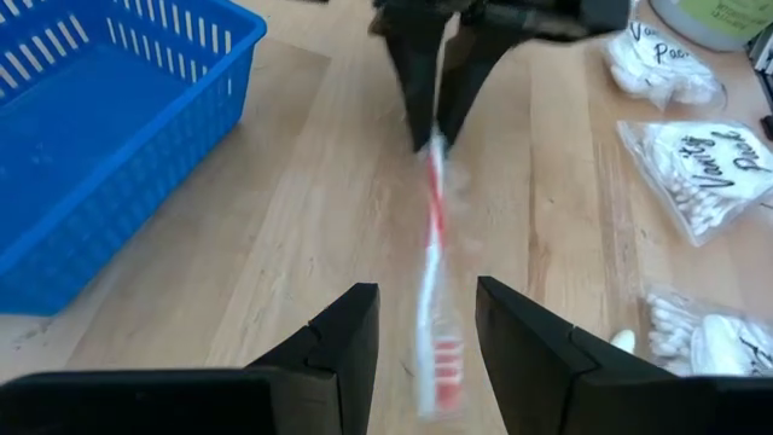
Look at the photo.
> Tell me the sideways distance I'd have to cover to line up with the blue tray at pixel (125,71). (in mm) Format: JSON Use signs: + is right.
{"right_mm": -152}
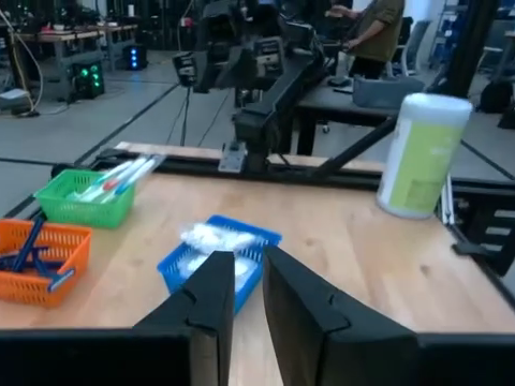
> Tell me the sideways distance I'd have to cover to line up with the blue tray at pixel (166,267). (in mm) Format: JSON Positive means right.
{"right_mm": -71}
